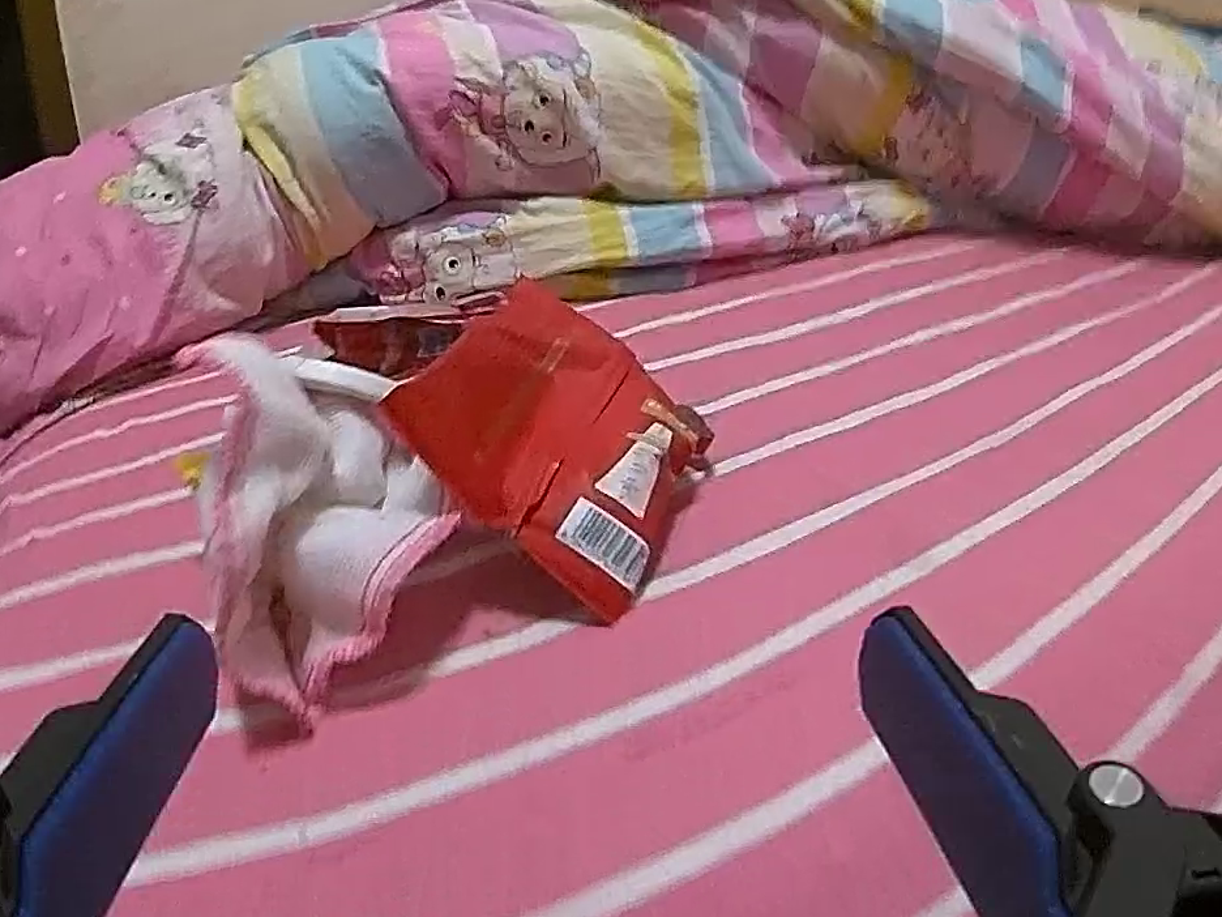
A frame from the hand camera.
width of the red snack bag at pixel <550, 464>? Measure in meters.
0.127 m
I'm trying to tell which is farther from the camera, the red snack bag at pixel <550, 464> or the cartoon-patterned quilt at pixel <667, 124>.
The cartoon-patterned quilt
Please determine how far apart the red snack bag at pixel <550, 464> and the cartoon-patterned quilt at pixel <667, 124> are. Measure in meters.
0.429 m
